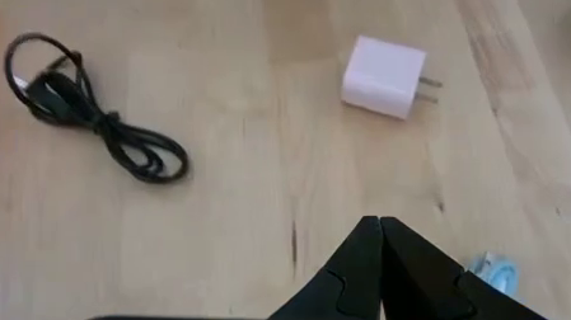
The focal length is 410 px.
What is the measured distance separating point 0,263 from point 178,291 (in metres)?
0.10

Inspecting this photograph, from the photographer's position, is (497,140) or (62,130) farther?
(62,130)

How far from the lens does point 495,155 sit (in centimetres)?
24.0

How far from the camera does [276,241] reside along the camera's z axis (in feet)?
0.75

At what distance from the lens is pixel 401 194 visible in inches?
9.24

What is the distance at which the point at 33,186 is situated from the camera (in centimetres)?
25.6

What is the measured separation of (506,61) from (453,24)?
0.150 ft

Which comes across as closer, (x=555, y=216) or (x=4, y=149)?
(x=555, y=216)

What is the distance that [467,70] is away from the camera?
266mm

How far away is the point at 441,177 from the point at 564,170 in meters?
0.08

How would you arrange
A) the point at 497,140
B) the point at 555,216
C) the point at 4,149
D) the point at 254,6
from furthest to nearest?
the point at 254,6
the point at 4,149
the point at 497,140
the point at 555,216

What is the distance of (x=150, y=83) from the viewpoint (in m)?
0.28

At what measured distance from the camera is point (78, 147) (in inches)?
10.42

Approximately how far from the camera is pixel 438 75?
26.7cm

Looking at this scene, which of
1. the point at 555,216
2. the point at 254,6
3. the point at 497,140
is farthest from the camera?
the point at 254,6

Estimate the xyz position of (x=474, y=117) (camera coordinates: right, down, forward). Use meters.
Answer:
(0.121, -0.027, 0.252)

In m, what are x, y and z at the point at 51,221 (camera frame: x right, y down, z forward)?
(-0.131, 0.035, 0.245)

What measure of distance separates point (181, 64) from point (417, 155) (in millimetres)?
167

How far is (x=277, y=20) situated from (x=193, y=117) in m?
0.09

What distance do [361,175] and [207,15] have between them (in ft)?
0.53

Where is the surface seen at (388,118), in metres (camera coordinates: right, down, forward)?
(0.066, -0.026, 0.256)

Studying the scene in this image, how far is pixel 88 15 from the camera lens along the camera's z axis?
308mm

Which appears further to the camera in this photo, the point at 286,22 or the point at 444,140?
the point at 286,22
